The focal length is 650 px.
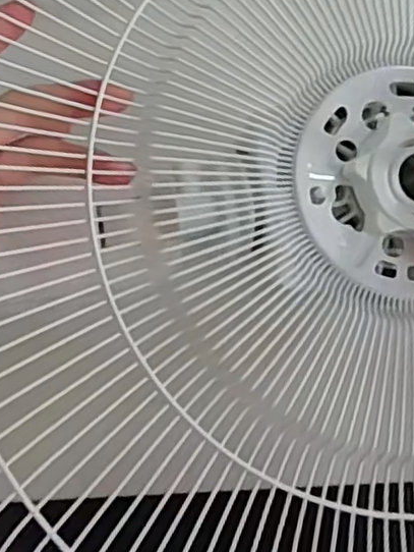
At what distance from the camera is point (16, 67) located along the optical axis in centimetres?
26.4

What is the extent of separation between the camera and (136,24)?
0.892 ft

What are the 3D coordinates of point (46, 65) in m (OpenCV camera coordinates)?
(-0.070, -0.092, 0.270)

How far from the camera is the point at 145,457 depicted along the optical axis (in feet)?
0.896

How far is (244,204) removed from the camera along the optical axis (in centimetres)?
28.5

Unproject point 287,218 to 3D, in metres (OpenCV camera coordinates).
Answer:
(0.034, -0.026, 0.287)

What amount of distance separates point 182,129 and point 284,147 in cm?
4.6

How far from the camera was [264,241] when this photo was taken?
0.284 meters

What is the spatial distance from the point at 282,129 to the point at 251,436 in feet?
0.428

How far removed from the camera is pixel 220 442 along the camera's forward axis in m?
0.283

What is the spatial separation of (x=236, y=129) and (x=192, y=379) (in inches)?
4.24

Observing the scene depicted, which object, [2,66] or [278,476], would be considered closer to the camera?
[2,66]

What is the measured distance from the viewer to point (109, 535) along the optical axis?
0.262m

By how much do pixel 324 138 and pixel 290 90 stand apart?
0.026 metres

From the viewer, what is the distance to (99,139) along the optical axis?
0.896 feet

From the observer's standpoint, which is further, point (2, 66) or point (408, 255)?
point (408, 255)

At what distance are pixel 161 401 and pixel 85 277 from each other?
0.059 meters

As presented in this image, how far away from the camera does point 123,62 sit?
10.73 inches

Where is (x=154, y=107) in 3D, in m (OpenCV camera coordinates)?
(-0.023, -0.072, 0.271)

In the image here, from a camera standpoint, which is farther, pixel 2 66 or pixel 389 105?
pixel 389 105

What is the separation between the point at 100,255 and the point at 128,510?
0.100 m
